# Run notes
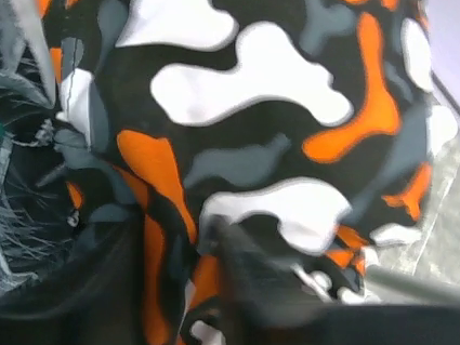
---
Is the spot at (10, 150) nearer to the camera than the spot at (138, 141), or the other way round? The closer one is the spot at (138, 141).
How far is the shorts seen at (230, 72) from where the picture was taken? Roughly 4.9 inches from the viewpoint.
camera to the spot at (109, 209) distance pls Looks like 5.3 inches.
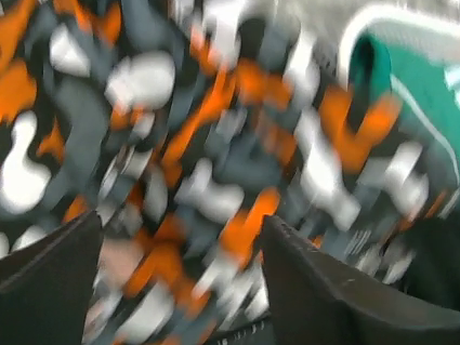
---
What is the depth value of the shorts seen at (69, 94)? Close to 9.8 inches.
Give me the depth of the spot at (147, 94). Somewhere near 10.2 inches.
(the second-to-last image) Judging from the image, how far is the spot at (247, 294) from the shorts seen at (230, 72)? 2.7 inches
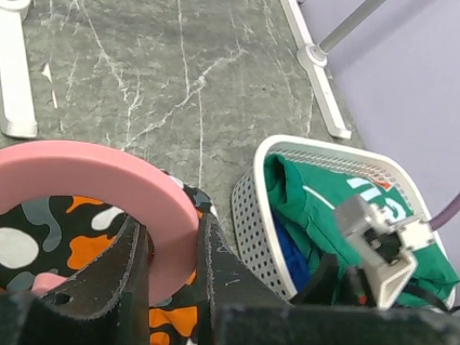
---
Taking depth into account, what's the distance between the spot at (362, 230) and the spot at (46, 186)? Close to 9.1 inches.
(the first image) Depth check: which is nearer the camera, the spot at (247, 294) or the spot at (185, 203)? The spot at (247, 294), by the look of it.
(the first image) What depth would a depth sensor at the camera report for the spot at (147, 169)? The spot at (147, 169) sits about 4.6 inches away.
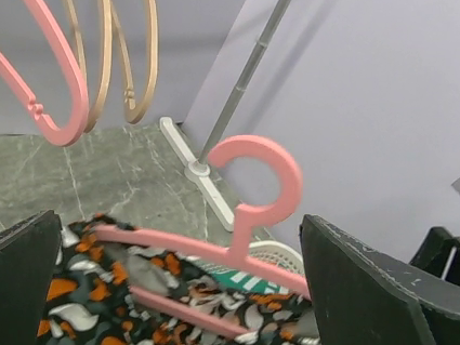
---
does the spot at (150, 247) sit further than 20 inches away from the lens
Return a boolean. false
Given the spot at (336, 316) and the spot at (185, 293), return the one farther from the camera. The spot at (185, 293) is farther.
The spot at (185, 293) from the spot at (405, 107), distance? Somewhere around 22.4 inches.
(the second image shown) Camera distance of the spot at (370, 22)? 16.4 inches or so.
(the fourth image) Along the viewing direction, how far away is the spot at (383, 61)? 31.1 inches.
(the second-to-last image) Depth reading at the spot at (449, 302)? Estimated at 23.5 inches.
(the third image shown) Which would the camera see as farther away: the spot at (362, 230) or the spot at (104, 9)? Farther: the spot at (104, 9)
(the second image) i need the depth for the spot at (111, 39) That's 9.9 inches.
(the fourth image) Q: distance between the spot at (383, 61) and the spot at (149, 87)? Straight line: 21.2 inches.
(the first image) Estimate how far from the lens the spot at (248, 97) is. 4.9 inches.
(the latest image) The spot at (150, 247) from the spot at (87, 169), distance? I'd say 20.5 inches.
